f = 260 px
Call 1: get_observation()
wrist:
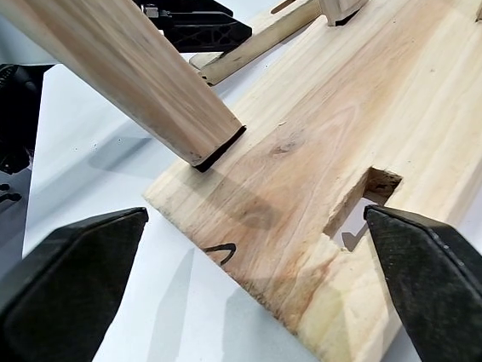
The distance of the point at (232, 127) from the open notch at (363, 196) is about 8.4 centimetres.
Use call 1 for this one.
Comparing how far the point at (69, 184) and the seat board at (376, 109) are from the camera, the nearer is the seat board at (376, 109).
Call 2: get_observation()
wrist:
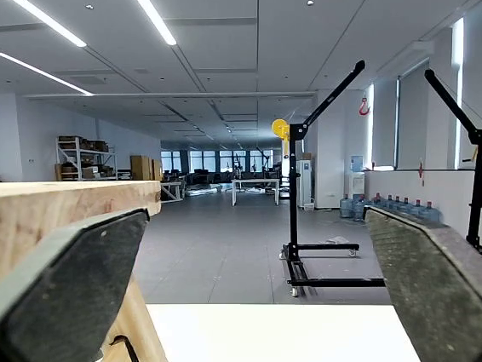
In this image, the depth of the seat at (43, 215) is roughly 10.0 centimetres.
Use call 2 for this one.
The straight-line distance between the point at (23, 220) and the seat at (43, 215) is 0.8 centimetres.
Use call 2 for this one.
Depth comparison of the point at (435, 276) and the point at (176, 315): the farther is the point at (176, 315).
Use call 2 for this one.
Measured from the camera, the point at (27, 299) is 4.8 centimetres away.
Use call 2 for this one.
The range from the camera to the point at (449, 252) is 5.8 centimetres.
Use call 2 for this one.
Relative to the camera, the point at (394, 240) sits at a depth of 7.7 centimetres.
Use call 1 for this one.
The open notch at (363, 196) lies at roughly 12.1 centimetres from the camera.
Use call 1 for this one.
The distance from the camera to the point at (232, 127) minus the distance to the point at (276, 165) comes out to 2.3 centimetres.
